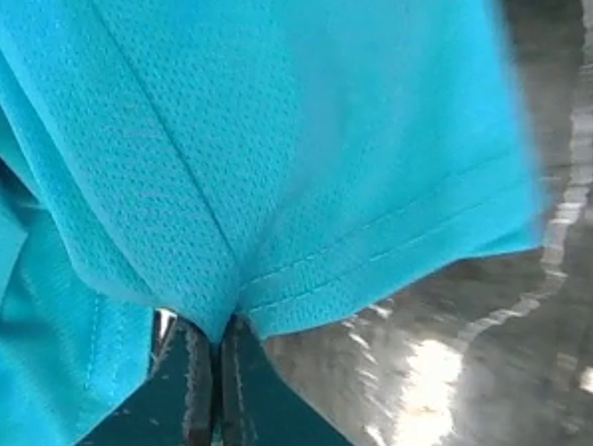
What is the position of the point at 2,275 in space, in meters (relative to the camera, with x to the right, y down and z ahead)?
(-0.077, 0.014, 0.199)

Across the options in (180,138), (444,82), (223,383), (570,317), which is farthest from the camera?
(570,317)

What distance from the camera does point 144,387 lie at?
0.343 feet

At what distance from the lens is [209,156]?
0.15 metres

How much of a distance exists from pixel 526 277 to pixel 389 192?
60 mm

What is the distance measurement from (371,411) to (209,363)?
0.11 metres

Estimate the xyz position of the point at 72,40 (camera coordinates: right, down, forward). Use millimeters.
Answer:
(-42, -34, 142)

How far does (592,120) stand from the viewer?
19.6 centimetres

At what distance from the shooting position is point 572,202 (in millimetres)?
201

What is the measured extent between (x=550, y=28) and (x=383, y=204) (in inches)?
2.52

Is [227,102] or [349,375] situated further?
[349,375]

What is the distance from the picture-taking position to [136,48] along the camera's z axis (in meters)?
0.14

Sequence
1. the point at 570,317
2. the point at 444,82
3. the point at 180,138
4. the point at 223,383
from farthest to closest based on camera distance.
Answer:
the point at 570,317
the point at 444,82
the point at 180,138
the point at 223,383

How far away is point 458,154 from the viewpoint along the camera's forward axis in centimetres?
17.0

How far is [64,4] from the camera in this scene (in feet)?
0.47

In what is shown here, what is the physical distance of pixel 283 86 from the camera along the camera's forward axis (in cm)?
15.4

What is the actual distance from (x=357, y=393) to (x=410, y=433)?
1.9 cm

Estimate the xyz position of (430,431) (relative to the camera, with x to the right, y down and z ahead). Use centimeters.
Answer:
(3.7, 5.8, 22.1)

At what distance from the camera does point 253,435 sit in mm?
89

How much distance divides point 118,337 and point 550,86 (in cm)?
13.0

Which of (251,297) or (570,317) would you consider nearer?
(251,297)

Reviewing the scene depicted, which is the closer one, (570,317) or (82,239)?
(82,239)
